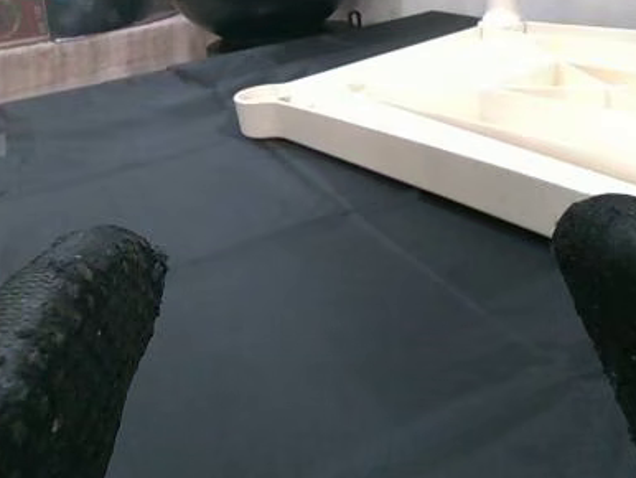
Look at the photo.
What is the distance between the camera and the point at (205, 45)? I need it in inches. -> 50.3 in
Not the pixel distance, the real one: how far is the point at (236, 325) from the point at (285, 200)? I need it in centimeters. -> 15.0 cm
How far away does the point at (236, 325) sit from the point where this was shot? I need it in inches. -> 13.8 in
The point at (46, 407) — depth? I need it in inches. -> 2.7 in
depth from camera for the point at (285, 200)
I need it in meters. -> 0.481 m
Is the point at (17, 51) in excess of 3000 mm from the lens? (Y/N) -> N
